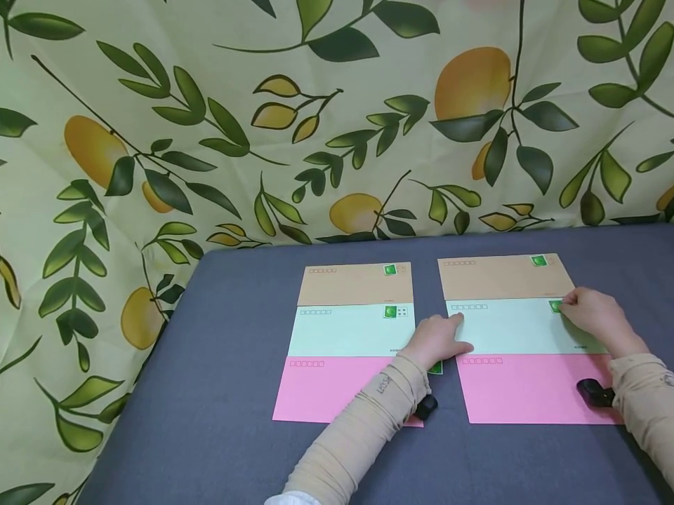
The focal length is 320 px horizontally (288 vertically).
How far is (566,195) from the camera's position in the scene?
2.020 feet

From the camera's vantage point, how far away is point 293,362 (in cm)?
55.1

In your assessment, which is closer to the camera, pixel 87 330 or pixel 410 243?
pixel 87 330

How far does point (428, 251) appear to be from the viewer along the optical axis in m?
0.676

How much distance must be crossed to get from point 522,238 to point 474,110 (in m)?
0.338

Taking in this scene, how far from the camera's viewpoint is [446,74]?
0.437m

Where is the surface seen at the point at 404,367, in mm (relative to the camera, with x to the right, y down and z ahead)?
(87, 166, 419)

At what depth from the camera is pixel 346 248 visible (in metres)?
0.733

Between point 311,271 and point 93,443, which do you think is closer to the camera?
point 93,443

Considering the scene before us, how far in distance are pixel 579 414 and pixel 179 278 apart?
2.389 ft

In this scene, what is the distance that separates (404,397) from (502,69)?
47.5 centimetres

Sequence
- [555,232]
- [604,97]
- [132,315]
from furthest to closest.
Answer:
[555,232], [132,315], [604,97]

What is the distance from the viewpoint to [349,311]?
60.4 cm

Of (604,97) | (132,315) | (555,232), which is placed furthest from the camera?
(555,232)

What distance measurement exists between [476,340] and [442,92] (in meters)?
0.420

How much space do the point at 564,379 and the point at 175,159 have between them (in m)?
0.745

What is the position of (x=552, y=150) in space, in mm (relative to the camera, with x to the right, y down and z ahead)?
(358, -189, 534)

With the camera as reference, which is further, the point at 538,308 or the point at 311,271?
the point at 311,271

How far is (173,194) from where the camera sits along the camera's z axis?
0.664 meters

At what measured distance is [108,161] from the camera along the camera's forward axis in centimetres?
52.6

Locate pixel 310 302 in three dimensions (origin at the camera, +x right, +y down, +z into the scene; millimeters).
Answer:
(-52, 109, 637)

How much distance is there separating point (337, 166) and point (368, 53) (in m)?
0.194

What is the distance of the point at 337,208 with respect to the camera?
652mm
